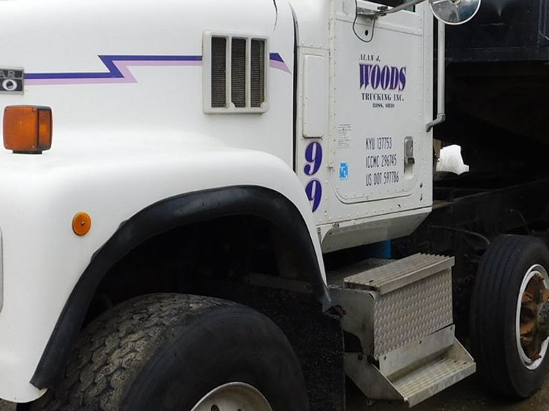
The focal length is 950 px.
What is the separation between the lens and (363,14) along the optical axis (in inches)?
150

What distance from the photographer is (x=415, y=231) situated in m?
4.93

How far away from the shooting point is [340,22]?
3698 mm

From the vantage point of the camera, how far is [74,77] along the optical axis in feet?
9.53

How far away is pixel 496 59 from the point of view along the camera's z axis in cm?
505

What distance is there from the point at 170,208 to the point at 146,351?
399 millimetres

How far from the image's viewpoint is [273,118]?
3420 mm

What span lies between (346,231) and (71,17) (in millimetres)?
1563

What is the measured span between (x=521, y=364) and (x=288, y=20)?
2.54m

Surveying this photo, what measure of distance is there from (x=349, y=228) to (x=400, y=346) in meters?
0.53

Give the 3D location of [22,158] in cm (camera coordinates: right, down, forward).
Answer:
(-67, -13, 256)

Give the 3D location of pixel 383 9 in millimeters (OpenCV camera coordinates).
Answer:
(449, -807, 3860)

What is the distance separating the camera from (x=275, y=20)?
3410 millimetres

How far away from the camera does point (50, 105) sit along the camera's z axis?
2848 mm

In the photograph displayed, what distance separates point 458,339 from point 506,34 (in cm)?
166

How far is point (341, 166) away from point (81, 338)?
4.90 feet

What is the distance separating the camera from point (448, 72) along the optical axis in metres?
5.31

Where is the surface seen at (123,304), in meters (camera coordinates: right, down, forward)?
(-0.43, 0.28, 2.78)
